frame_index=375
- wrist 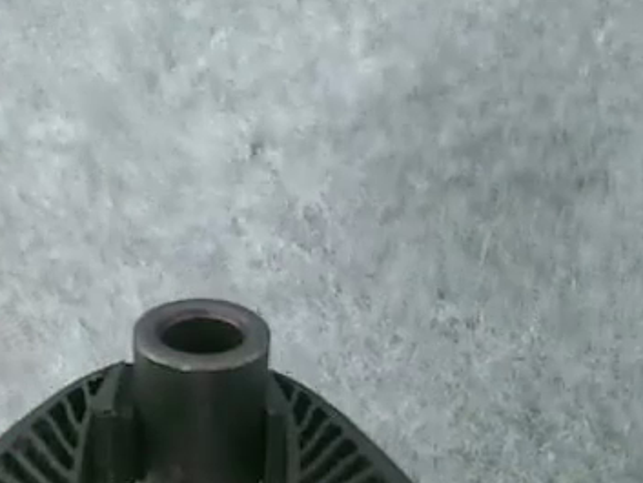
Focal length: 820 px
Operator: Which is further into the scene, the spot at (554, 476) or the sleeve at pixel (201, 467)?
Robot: the spot at (554, 476)
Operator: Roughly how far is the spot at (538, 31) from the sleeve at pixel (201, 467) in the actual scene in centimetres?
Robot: about 22.0 cm
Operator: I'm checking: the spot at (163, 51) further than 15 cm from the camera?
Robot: yes
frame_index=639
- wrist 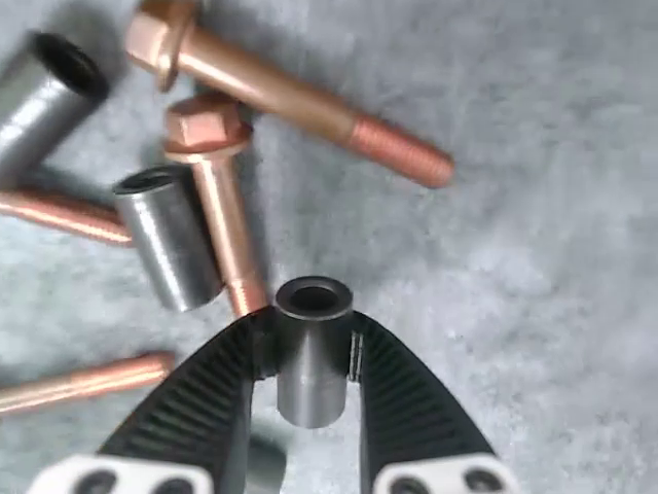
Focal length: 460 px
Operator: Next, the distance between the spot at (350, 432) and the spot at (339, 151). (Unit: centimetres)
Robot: about 10.6 cm
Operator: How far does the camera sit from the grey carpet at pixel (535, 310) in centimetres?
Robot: about 14.2 cm
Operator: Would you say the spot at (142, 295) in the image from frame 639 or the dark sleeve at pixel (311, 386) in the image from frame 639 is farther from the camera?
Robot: the spot at (142, 295) in the image from frame 639
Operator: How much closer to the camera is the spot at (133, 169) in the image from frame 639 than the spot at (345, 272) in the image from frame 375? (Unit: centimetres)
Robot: 16.2 cm
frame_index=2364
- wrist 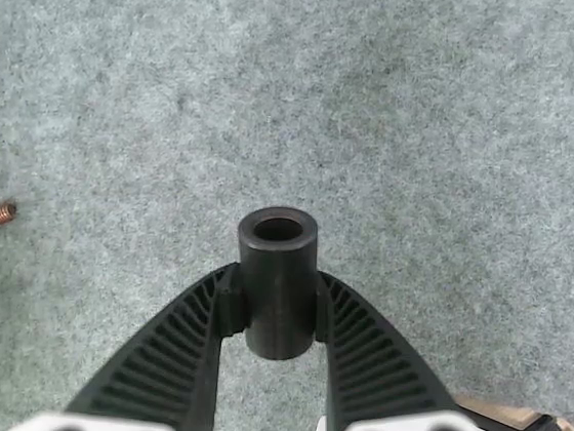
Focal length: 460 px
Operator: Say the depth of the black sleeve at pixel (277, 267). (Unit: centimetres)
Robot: about 11.2 cm
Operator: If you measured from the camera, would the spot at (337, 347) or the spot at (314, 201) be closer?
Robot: the spot at (337, 347)
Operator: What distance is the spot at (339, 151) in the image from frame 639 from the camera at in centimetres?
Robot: about 11.6 cm
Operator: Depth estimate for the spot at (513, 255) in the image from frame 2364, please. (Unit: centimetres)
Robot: about 21.6 cm
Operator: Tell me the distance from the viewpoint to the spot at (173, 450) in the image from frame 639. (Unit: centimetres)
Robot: about 8.0 cm
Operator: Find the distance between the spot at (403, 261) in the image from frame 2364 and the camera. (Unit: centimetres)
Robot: about 22.6 cm
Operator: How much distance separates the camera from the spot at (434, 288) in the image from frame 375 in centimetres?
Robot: about 27.5 cm
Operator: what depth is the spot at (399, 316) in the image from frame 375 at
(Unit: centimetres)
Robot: about 27.4 cm
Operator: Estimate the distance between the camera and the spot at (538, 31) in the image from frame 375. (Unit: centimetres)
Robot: about 29.1 cm
